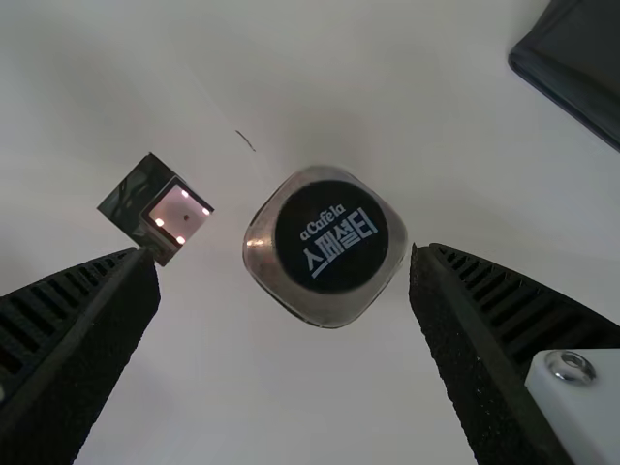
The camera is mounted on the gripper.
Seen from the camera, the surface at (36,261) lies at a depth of 28 centimeters.
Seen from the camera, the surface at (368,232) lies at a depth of 13 centimeters.
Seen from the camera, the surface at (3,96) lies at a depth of 29 centimeters.
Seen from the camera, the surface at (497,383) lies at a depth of 7 centimeters.
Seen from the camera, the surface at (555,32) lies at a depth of 26 centimeters.
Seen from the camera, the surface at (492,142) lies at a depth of 29 centimeters.
